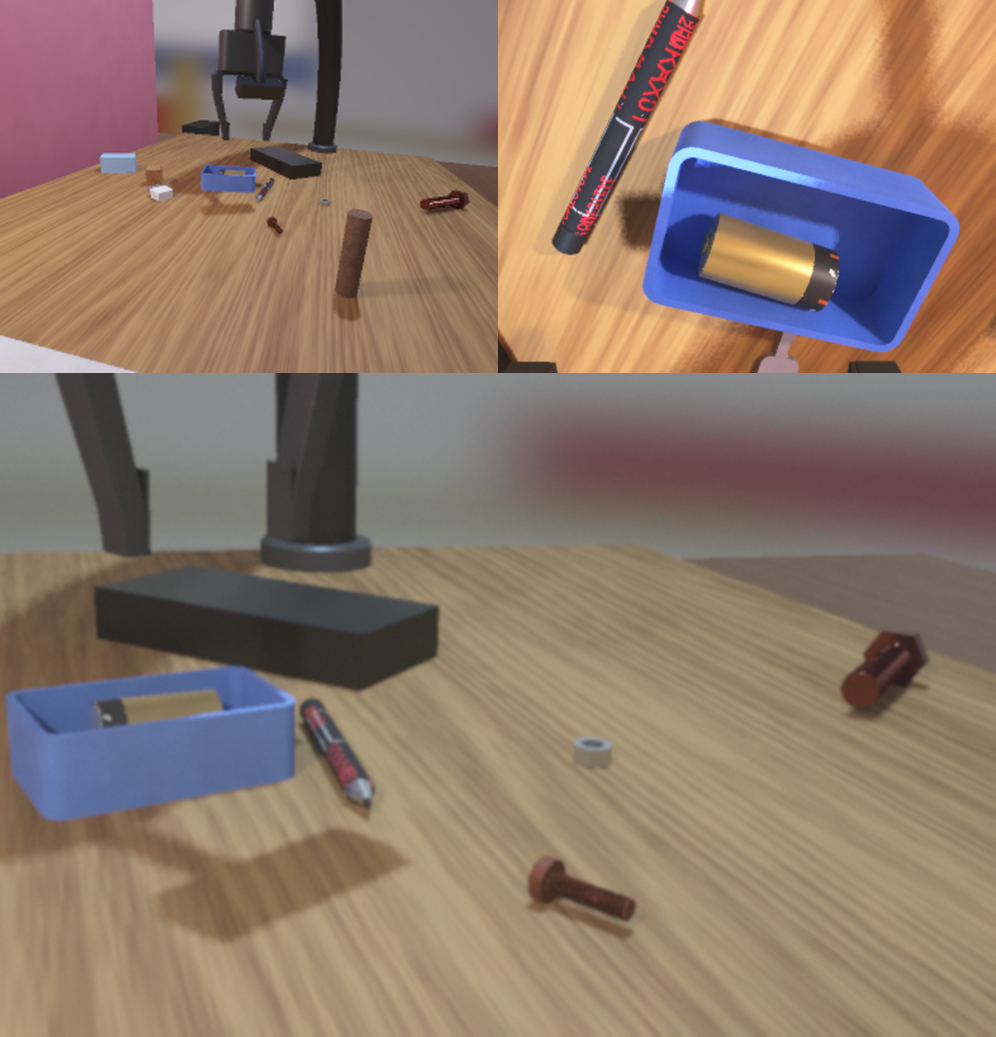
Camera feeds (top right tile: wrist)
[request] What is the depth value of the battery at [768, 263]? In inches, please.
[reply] 6.9 in from the camera.
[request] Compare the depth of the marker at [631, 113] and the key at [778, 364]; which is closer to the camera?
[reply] The marker is closer to the camera.
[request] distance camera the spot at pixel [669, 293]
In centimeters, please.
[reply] The depth is 17.6 cm.
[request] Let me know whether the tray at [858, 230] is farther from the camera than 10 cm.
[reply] yes
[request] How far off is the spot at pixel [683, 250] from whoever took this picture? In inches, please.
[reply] About 7.8 in from the camera.
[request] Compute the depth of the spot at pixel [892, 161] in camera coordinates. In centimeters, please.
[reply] Somewhere near 19.0 cm.
